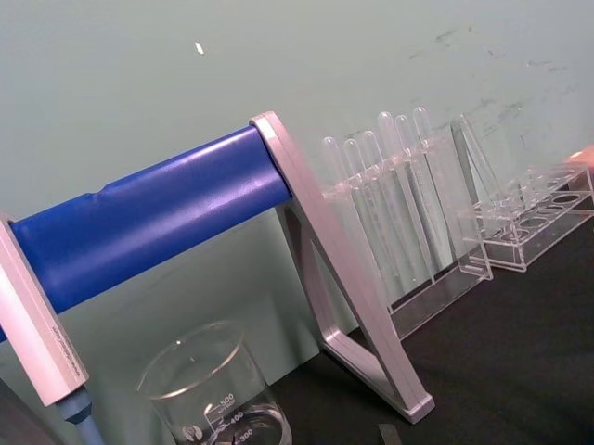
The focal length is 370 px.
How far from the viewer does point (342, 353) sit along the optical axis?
1.432 feet

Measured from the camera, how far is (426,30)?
548mm

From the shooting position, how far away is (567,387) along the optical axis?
330mm

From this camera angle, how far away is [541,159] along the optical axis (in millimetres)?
666

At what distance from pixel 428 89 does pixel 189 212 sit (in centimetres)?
44.2

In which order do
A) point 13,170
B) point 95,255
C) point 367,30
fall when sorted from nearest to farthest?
1. point 95,255
2. point 13,170
3. point 367,30

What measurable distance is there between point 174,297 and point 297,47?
35.0 centimetres

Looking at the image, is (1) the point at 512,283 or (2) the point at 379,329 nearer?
(2) the point at 379,329

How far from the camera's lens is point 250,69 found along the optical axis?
0.454m

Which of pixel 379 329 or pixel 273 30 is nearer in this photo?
pixel 379 329

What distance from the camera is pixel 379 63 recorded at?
1.714ft

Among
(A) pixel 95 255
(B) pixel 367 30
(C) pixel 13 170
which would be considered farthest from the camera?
(B) pixel 367 30

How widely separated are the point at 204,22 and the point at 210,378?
38.8 cm

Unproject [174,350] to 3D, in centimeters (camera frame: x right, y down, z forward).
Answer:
(-12.8, 13.9, 37.7)

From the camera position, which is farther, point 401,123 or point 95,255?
point 401,123

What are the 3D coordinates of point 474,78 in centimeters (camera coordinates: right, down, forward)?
(28.7, -22.6, 59.1)

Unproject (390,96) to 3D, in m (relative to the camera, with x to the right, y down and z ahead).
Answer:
(0.134, -0.176, 0.533)

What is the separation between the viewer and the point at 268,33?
459mm

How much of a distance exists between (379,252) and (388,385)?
0.615ft

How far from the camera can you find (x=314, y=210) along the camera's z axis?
31.1 cm

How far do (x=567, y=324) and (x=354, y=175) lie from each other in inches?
11.60

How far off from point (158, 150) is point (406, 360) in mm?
347

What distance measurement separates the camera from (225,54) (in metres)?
0.442
